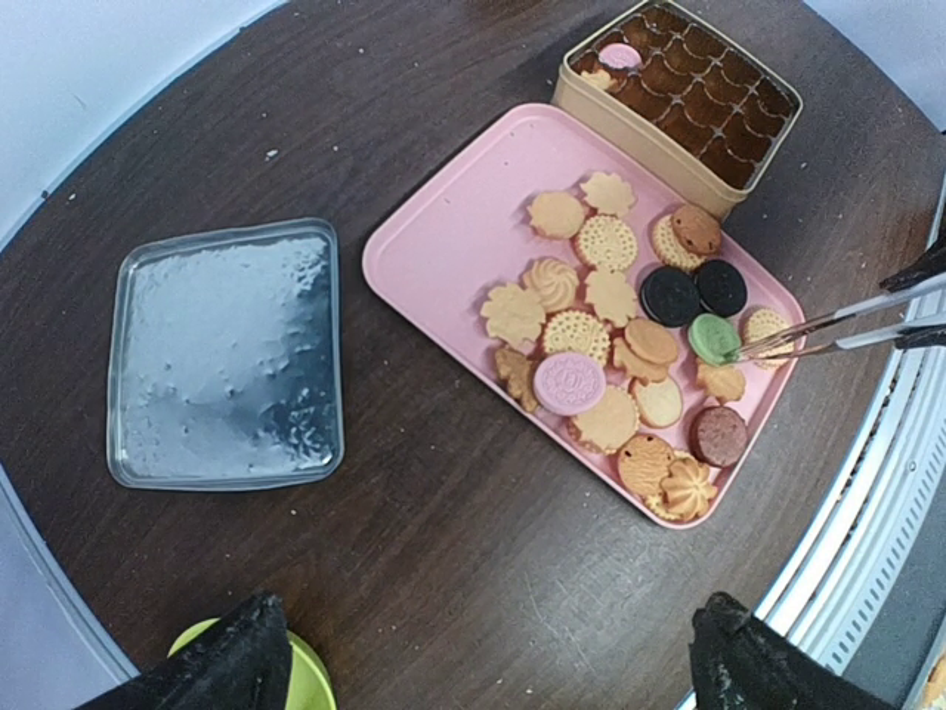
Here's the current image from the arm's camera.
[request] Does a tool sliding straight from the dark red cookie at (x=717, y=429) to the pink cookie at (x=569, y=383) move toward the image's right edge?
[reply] No
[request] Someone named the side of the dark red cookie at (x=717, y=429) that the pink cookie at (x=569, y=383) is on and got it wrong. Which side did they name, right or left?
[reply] Right
